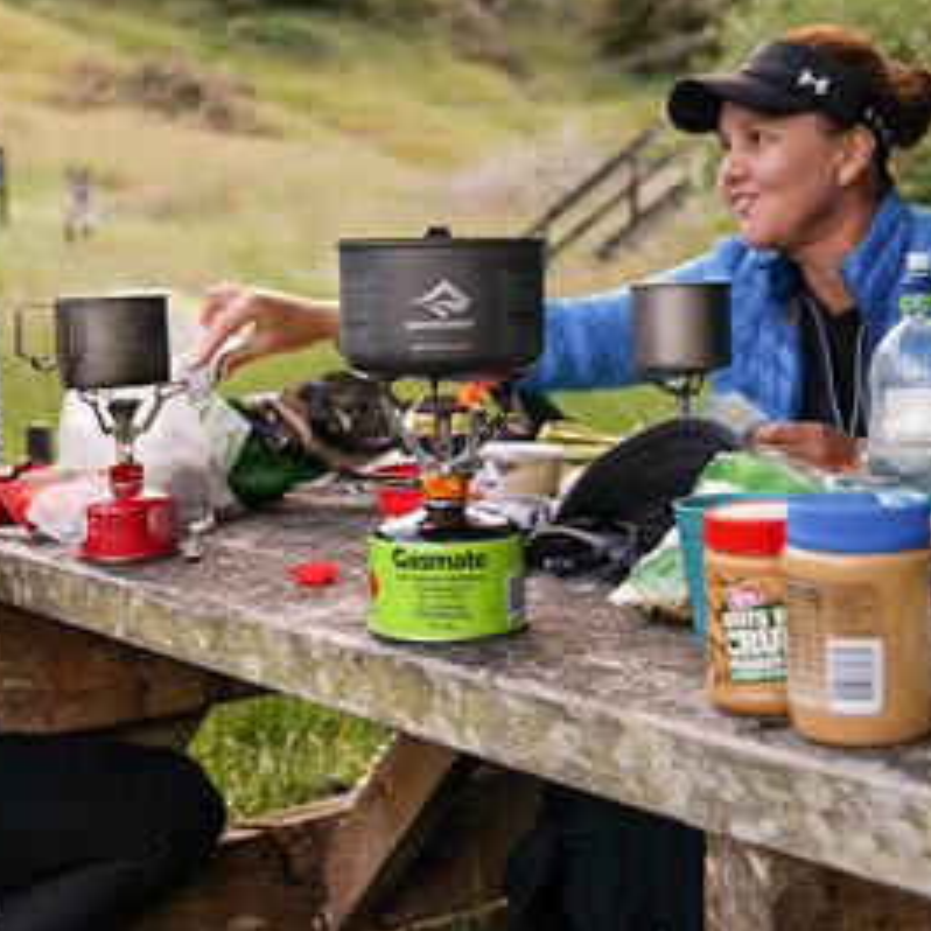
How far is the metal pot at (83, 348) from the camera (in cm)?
213.1
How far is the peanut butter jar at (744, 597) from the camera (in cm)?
129.0
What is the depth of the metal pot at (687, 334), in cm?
213.5
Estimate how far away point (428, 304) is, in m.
1.61
